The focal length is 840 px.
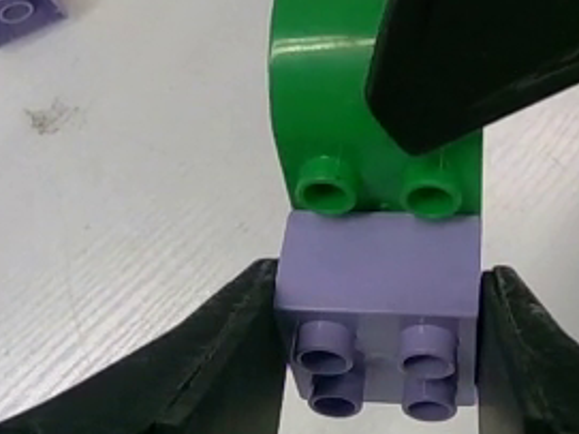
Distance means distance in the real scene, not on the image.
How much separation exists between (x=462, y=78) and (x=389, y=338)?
44mm

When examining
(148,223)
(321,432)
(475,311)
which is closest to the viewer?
(475,311)

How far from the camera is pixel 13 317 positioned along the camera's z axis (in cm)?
32.8

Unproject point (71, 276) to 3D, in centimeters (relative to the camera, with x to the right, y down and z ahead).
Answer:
(-8.1, 2.2, 33.0)

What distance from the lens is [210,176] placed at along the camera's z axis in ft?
1.10

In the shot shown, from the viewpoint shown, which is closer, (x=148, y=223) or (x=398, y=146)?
(x=398, y=146)

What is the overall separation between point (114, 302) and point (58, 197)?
0.05 metres

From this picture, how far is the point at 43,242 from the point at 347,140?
0.23m

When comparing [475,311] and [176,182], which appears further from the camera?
[176,182]

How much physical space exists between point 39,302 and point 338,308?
22.8 cm

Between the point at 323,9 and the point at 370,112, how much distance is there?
0.02 meters

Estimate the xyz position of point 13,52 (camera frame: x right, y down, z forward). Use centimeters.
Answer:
(-11.0, -6.7, 35.3)

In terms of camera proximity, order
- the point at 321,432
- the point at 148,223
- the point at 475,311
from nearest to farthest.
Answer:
the point at 475,311 < the point at 321,432 < the point at 148,223

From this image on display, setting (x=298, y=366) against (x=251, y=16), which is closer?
(x=298, y=366)

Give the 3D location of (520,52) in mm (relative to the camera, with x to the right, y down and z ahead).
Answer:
(29, -20, 101)

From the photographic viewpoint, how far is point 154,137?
0.34 metres

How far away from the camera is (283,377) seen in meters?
0.14

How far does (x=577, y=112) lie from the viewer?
32.9cm

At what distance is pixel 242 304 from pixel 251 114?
22.3 cm

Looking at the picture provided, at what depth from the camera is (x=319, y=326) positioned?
127 mm

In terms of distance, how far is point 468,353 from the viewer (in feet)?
0.42

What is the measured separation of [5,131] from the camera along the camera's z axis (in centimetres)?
34.5

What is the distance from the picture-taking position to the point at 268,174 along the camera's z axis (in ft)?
1.09
